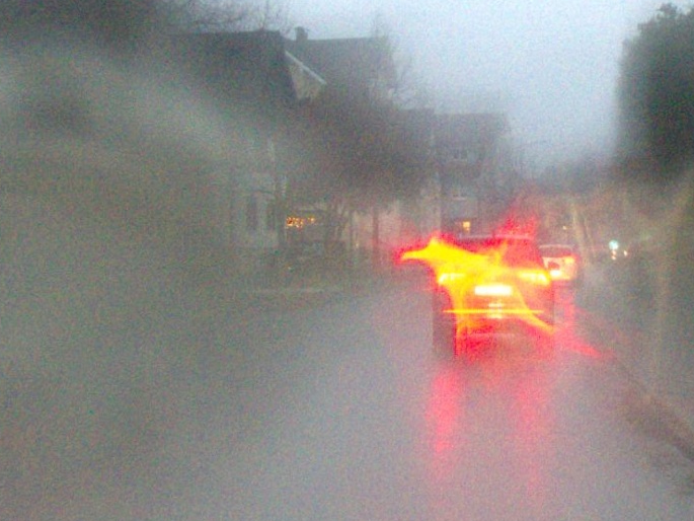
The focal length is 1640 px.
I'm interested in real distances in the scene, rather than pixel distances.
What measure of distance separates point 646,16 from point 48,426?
31.5 metres

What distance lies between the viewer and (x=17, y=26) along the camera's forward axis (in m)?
29.6

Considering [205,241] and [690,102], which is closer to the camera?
[690,102]

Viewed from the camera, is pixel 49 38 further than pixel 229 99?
No

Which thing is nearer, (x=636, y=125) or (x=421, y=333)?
(x=421, y=333)

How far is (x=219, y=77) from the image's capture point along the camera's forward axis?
3946 centimetres

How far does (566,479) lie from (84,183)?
46647 millimetres

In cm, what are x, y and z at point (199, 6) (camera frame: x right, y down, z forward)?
(-351, -578, 3941)

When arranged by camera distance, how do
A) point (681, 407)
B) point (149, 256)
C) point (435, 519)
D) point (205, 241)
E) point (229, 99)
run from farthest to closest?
point (205, 241) > point (149, 256) > point (229, 99) > point (681, 407) > point (435, 519)

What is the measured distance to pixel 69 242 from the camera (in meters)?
49.4

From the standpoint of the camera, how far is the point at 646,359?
69.3ft

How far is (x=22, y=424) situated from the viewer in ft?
46.9

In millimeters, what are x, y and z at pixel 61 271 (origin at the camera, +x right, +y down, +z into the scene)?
(-9627, 345, 56294)

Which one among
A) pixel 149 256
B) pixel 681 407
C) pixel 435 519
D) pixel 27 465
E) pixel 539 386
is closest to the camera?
pixel 435 519

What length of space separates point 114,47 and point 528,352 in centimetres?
1102

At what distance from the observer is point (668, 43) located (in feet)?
133

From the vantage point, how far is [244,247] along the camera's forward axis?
240ft

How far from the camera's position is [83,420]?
14.7m

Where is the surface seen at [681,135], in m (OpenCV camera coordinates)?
(8.33, -2.97, 40.26)

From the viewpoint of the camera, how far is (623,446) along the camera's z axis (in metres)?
12.9

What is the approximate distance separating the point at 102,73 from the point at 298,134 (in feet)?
91.0

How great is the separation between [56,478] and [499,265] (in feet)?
41.3

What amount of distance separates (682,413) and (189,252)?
2313 inches
